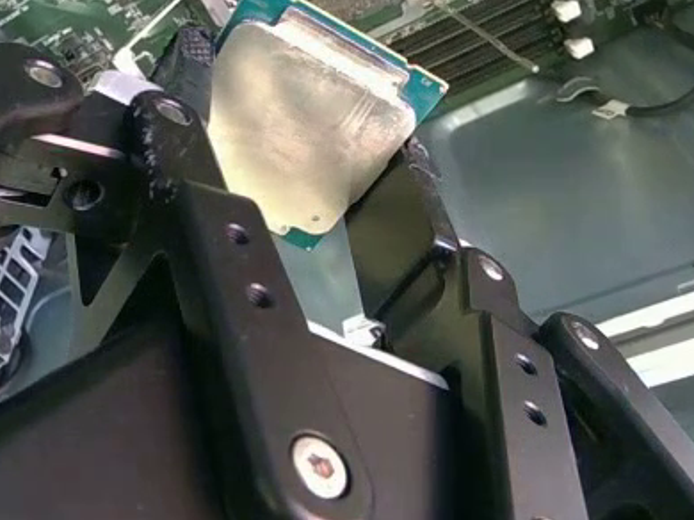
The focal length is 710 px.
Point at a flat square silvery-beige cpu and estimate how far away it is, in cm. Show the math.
Position in the image: (305, 121)
Endpoints: (213, 71), (382, 170)
Size in pixels = √((382 - 213)² + (170 - 71)²) = 196 px
True size ≈ 3.9 cm
Distance = focal length × true size / size in pixels = 710 × 3.9 / 196 = 14.1 cm
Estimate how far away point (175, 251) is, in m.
0.09
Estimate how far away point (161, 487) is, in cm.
6.2
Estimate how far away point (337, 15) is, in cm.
31.0
